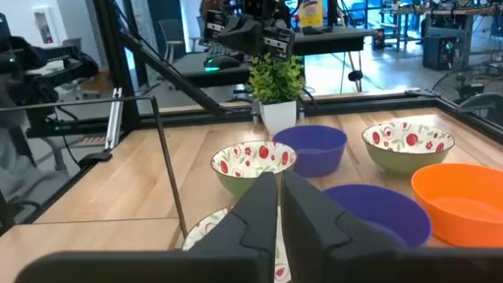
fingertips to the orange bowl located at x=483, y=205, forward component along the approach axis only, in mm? Looks like 235 mm.
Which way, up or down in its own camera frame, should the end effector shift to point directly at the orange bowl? It's down.
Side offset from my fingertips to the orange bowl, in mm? Approximately 278 mm right.
